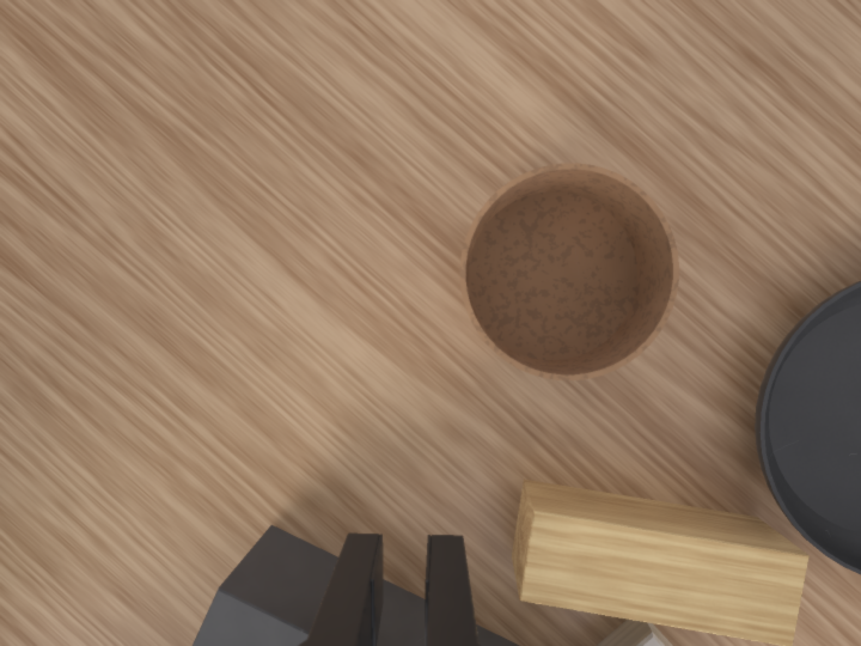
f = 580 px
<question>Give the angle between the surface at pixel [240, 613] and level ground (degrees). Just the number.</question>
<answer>0</answer>
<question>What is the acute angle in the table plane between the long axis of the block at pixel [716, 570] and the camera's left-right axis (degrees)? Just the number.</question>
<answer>8</answer>
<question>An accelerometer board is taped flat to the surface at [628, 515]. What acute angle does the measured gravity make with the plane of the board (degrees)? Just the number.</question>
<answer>0</answer>
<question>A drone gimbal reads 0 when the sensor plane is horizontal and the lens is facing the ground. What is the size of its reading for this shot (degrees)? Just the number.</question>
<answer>4</answer>
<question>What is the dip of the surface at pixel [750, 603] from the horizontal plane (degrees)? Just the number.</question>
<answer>0</answer>
